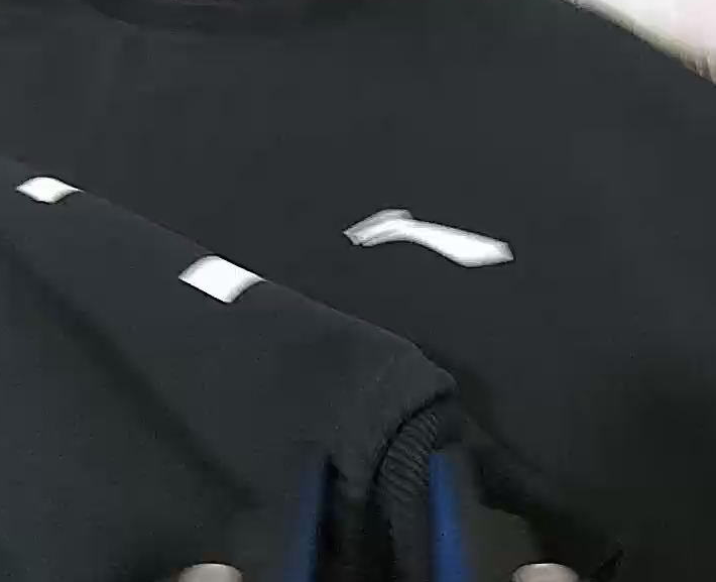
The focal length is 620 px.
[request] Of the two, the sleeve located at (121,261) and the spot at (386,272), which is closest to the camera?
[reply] the sleeve located at (121,261)
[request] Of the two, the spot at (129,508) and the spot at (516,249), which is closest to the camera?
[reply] the spot at (129,508)
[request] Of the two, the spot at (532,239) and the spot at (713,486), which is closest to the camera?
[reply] the spot at (713,486)
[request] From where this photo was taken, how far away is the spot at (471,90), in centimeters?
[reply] 21.0 centimeters
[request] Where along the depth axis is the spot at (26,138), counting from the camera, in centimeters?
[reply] 19.7 centimeters
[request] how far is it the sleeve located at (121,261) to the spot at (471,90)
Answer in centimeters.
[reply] 13.3 centimeters
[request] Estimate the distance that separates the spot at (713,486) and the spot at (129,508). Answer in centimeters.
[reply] 13.1 centimeters
